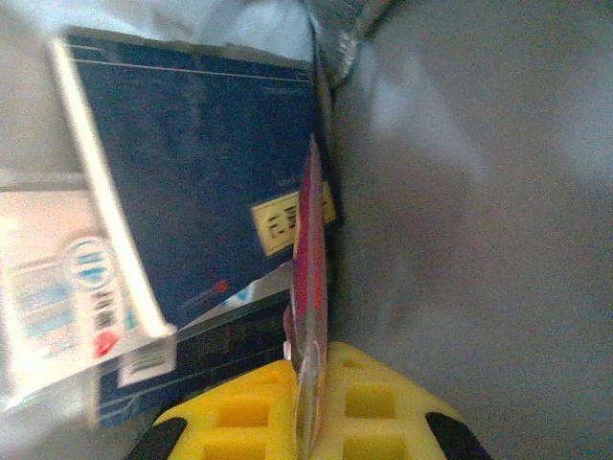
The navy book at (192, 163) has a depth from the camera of 180 millimeters.
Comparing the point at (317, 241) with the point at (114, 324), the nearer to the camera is the point at (317, 241).
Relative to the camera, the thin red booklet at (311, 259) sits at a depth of 85 millimeters.
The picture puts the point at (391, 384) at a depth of 72 millimeters.
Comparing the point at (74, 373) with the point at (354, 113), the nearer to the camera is the point at (74, 373).
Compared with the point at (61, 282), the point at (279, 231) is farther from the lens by 75 millimeters.
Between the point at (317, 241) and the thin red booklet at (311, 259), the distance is 6 millimeters.
